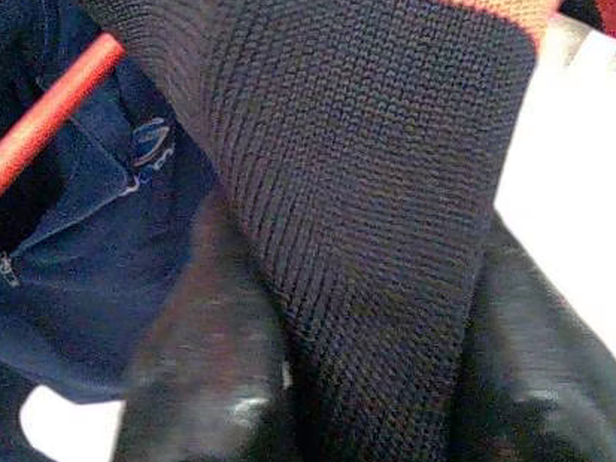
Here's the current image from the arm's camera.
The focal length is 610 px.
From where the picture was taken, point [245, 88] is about 0.061 metres away.
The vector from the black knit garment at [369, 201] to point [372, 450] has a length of 0.026 metres.
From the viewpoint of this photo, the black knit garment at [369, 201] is 0.060 metres away.
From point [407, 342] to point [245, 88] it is 0.031 metres.
